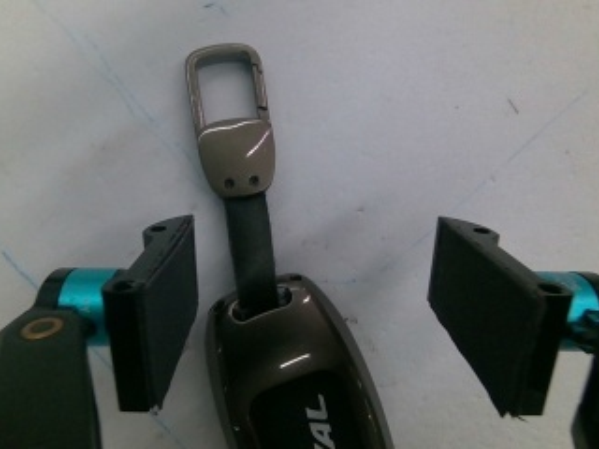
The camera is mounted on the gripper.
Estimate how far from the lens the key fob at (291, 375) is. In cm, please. Looks like 9.7 cm.
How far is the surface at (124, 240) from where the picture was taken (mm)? That's 109 mm.
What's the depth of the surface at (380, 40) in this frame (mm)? Somewhere near 123 mm.
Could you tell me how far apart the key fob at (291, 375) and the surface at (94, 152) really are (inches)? 3.1 in or so.
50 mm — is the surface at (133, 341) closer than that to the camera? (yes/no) no
